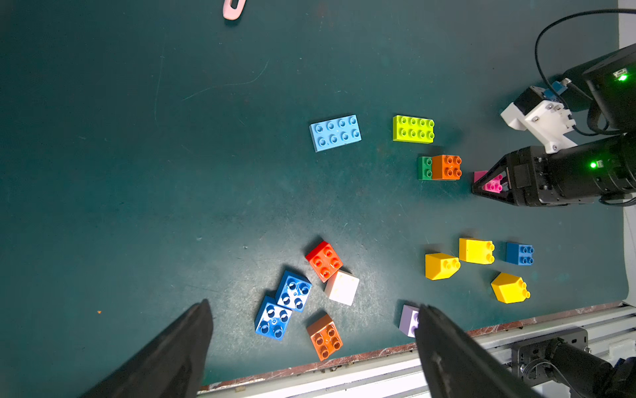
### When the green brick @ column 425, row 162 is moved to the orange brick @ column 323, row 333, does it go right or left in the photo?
left

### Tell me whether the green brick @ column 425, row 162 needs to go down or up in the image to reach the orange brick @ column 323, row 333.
down

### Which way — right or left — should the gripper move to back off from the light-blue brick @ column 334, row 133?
left

